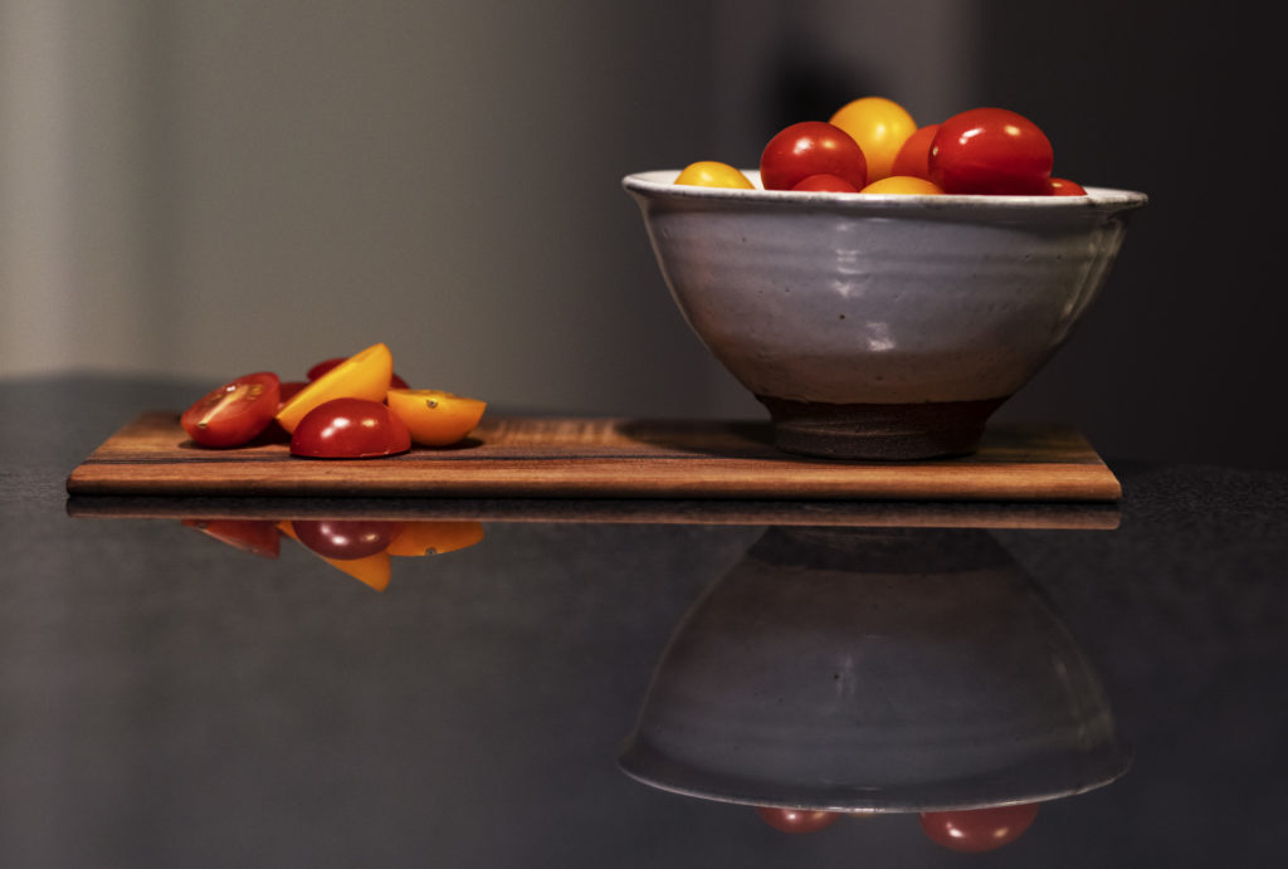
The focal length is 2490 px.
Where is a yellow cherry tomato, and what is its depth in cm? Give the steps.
Position in the image: (342, 384)
Endpoints: (277, 418), (393, 360)
Size in pixels = sqrt((393 - 277)**2 + (418 - 360)**2) = 130 px
Physical size ~ 3.4 cm
Distance = focal length * physical size / size in pixels = 2490 * 3.4 / 130 = 65.1 cm
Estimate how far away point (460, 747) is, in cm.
42.7
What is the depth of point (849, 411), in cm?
63.4
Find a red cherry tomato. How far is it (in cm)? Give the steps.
Position in the image: (350, 430)
Endpoints: (291, 434), (408, 430)
Size in pixels = sqrt((408 - 291)**2 + (434 - 430)**2) = 117 px
Physical size ~ 3.0 cm
Distance = focal length * physical size / size in pixels = 2490 * 3.0 / 117 = 63.8 cm
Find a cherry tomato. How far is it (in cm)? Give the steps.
Position in the image: (990, 155)
Endpoints: (930, 149), (1052, 160)
Size in pixels = sqrt((1052 - 930)**2 + (160 - 149)**2) = 122 px
Physical size ~ 3.0 cm
Distance = focal length * physical size / size in pixels = 2490 * 3.0 / 122 = 61.2 cm
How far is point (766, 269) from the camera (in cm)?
61.5
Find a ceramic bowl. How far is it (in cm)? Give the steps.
Position in the image: (881, 302)
Endpoints: (673, 293), (1086, 309)
Size in pixels = sqrt((1086 - 673)**2 + (309 - 293)**2) = 413 px
Physical size ~ 10.3 cm
Distance = focal length * physical size / size in pixels = 2490 * 10.3 / 413 = 62.1 cm
